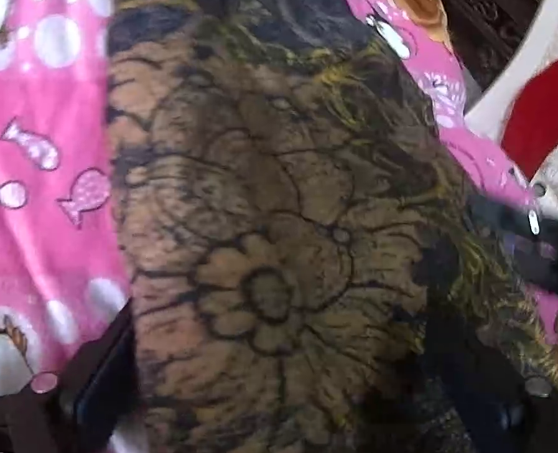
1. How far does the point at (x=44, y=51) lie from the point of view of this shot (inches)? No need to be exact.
4 inches
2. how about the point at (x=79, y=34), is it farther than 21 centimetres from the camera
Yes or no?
No
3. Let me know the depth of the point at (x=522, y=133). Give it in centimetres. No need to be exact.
49 centimetres
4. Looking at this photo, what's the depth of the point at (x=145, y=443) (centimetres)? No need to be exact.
9 centimetres
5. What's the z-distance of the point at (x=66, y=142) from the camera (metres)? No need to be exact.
0.11 metres
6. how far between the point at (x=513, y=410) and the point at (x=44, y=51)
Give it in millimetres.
174 millimetres
